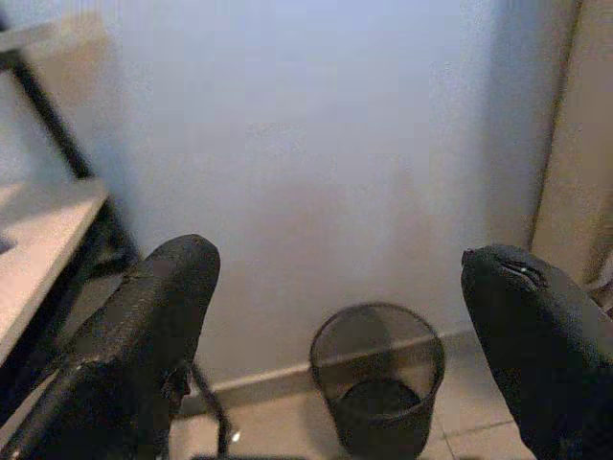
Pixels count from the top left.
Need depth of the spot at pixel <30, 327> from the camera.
approximately 0.364 m
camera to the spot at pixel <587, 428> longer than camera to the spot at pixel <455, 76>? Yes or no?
no
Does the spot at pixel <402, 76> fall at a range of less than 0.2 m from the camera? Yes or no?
no
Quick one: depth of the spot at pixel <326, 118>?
approximately 0.587 m
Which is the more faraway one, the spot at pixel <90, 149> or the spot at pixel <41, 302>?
the spot at pixel <90, 149>
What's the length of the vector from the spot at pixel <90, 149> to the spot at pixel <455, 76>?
approximately 0.546 m
